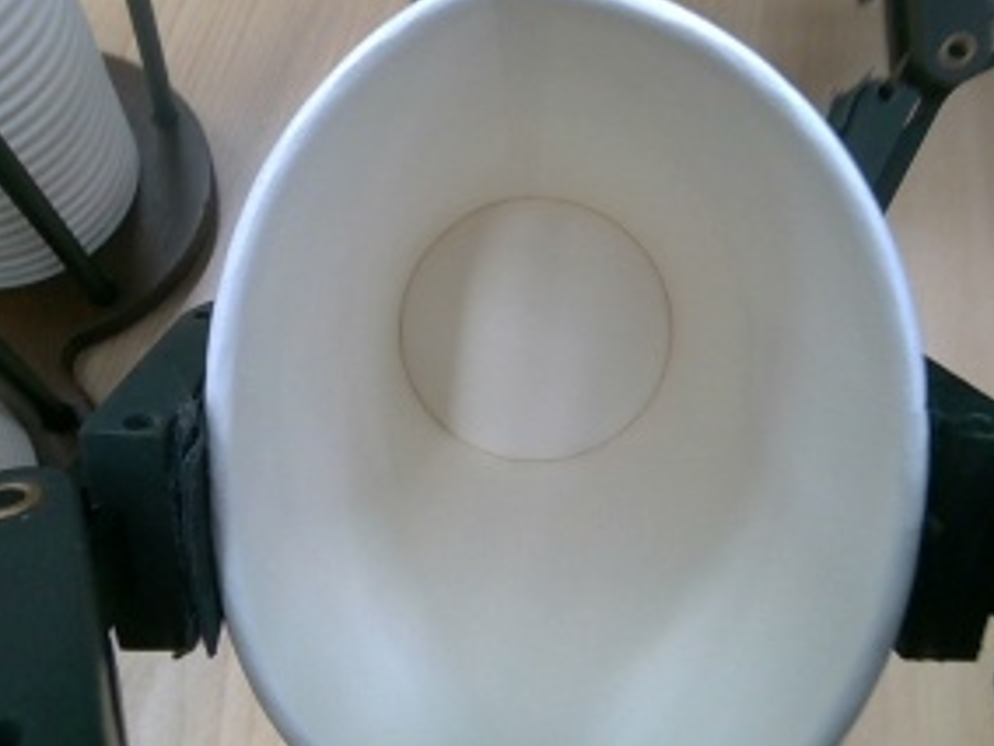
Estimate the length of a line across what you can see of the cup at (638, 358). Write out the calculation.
Physical span ≈ 6.3 cm
Endpoints: (211, 358), (922, 358)
Apparent span = 922 - 211 = 711 px
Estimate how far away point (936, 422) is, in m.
0.066
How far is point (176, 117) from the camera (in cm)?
24.4
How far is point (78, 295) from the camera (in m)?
0.217
